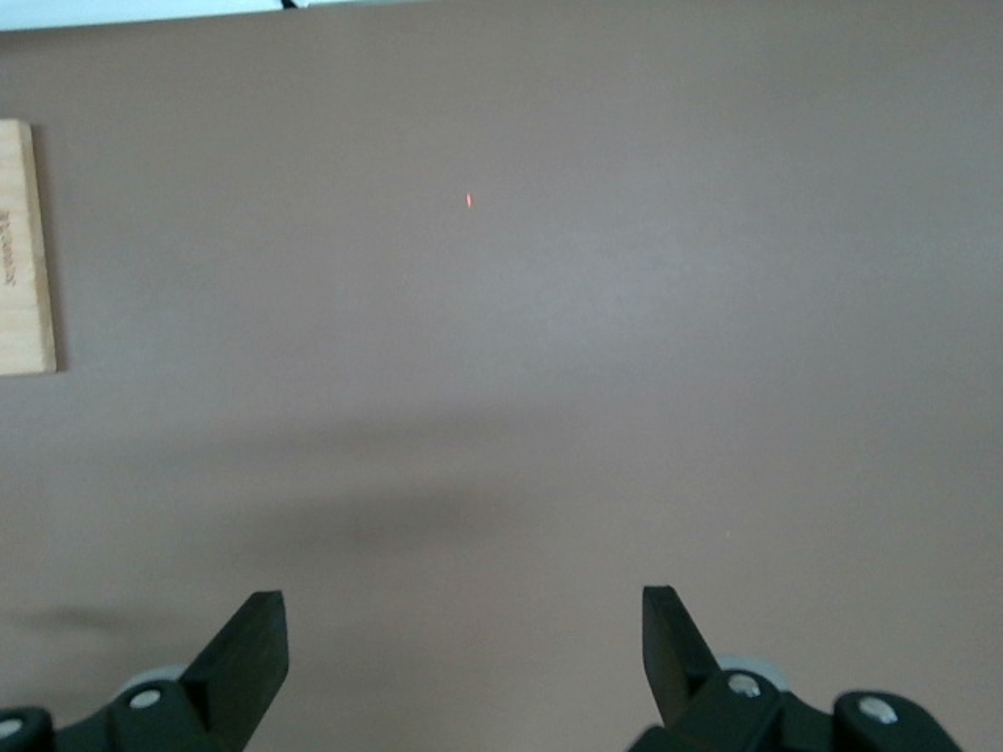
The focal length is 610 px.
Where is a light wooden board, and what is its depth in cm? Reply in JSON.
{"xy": [25, 314], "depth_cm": 57.8}
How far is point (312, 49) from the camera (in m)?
0.583
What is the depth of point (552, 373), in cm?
58.8
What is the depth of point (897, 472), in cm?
58.7
